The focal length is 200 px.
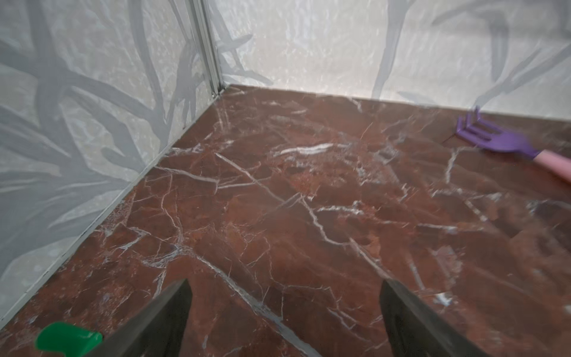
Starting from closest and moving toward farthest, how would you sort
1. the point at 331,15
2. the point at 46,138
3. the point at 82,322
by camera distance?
the point at 82,322
the point at 46,138
the point at 331,15

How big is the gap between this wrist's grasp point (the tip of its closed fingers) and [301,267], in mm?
113

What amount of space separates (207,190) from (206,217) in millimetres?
40

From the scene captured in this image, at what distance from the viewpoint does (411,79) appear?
42.4 centimetres

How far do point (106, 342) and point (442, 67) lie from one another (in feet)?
1.84

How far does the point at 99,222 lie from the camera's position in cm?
23.8

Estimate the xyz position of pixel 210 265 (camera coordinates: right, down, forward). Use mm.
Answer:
(-75, 83, 204)

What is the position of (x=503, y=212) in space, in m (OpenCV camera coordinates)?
(0.267, 0.039, 0.243)

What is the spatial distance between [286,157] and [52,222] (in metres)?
0.31

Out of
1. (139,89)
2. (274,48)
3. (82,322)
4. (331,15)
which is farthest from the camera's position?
(274,48)

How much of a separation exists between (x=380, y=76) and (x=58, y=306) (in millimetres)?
576

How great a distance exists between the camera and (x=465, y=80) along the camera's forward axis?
403 mm

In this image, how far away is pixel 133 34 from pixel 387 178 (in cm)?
43.6

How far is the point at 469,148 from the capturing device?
322 millimetres

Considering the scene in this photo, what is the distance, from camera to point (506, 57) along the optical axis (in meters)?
0.37

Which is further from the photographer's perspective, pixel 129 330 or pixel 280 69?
pixel 280 69

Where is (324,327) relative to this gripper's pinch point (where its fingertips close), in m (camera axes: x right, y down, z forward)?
(0.034, 0.069, 0.074)

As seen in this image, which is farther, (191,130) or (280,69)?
(280,69)

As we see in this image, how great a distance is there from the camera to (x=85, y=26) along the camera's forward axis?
25.4cm

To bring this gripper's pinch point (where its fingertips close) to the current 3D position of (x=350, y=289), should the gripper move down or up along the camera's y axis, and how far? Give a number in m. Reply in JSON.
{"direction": "down", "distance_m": 0.048}

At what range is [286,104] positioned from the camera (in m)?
0.42

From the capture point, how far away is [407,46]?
389 millimetres

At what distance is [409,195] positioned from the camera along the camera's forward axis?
0.26 metres

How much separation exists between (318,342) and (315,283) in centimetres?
4.2

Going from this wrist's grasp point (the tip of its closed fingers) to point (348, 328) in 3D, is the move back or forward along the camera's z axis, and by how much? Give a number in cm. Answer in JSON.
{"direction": "forward", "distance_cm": 7.3}

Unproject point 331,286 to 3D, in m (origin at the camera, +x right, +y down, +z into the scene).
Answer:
(0.045, 0.097, 0.190)

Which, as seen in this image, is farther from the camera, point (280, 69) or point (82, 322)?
point (280, 69)
